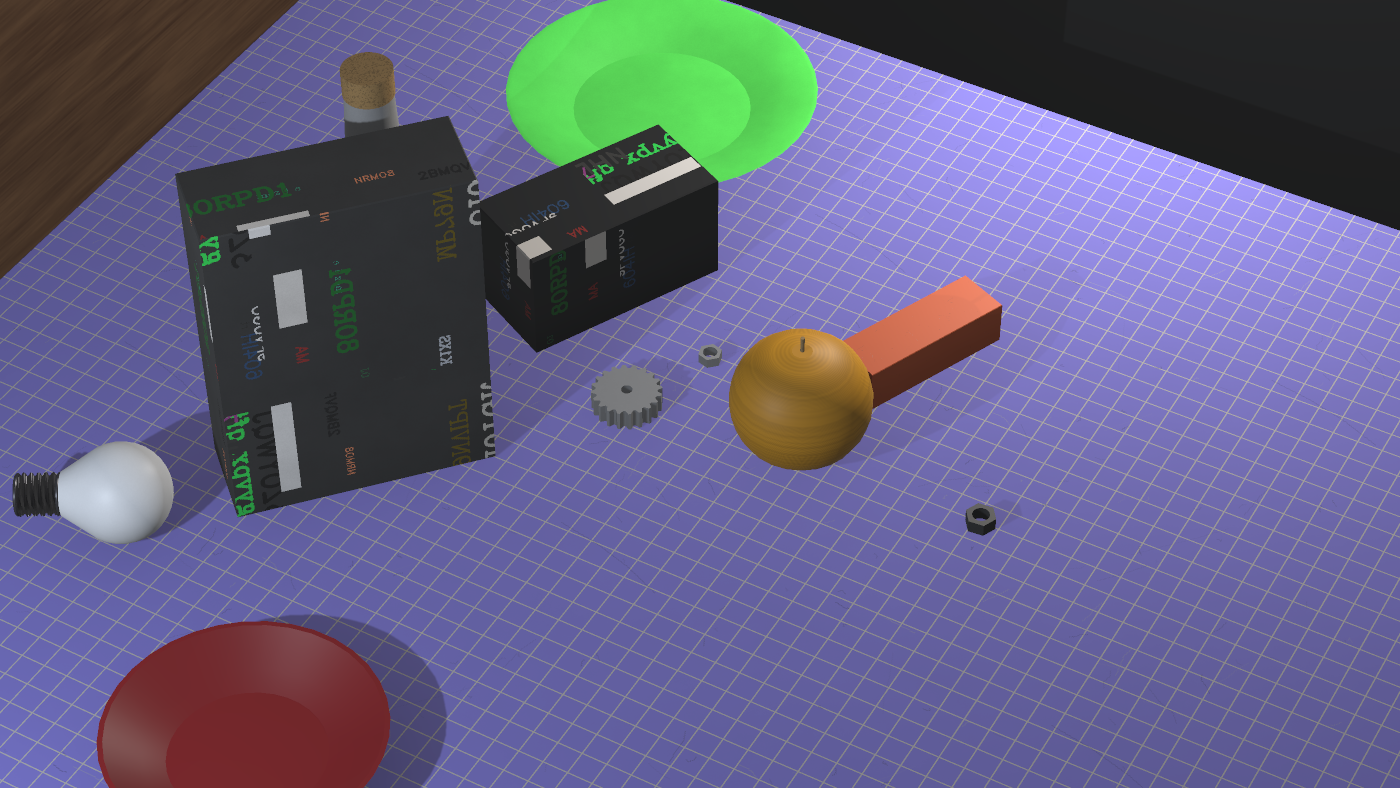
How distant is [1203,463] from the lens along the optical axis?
1.960 meters

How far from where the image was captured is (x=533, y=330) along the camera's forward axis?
201.8 cm

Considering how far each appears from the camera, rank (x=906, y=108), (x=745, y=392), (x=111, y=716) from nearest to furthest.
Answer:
(x=111, y=716)
(x=745, y=392)
(x=906, y=108)

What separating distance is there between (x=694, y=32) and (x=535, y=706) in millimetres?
592

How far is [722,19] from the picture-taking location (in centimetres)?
224.1

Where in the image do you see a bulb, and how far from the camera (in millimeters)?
[103,493], 1874 millimeters

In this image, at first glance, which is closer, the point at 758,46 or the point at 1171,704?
the point at 1171,704

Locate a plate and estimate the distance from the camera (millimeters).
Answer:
(664, 78), 2215 millimeters

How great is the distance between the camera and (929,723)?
1.816m

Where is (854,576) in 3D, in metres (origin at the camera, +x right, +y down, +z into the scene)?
(0.088, 0.104, 1.895)

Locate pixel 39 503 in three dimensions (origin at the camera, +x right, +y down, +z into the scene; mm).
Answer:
(-375, 62, 1894)

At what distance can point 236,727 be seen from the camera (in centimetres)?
181.0

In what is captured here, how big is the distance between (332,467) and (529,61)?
1.299ft

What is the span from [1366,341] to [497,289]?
0.532 m

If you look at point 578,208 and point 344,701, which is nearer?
point 344,701

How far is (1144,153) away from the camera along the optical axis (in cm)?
216.4

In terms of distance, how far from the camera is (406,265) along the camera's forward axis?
1841 millimetres

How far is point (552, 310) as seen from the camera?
79.26 inches

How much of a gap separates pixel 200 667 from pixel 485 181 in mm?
449
